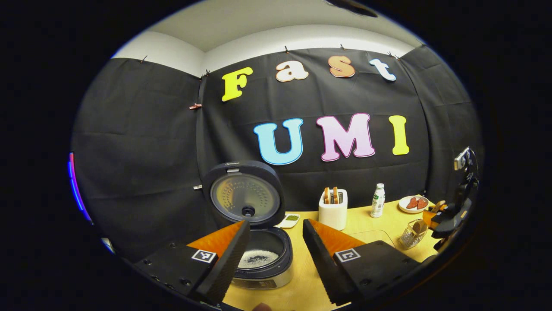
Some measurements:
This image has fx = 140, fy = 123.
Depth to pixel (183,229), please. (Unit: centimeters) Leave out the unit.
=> 67.4
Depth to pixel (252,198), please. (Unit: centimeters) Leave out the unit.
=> 37.8
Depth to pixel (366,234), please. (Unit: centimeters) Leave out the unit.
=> 39.6
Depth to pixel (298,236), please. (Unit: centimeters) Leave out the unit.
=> 53.5
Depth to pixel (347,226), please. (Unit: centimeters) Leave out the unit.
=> 51.8
